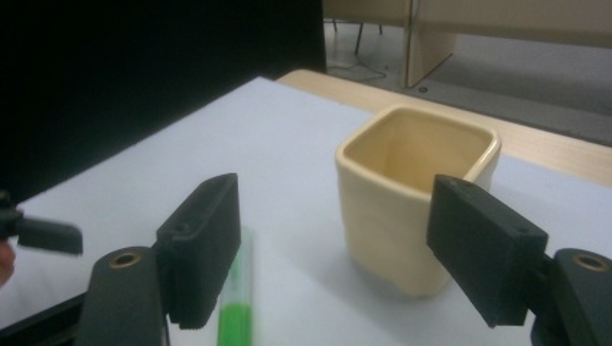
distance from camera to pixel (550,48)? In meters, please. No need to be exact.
1.99
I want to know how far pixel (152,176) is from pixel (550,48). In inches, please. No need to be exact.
99
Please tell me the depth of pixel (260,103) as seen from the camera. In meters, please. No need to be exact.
0.50
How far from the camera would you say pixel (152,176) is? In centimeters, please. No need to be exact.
40
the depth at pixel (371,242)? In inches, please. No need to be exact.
9
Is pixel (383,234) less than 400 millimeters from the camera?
yep
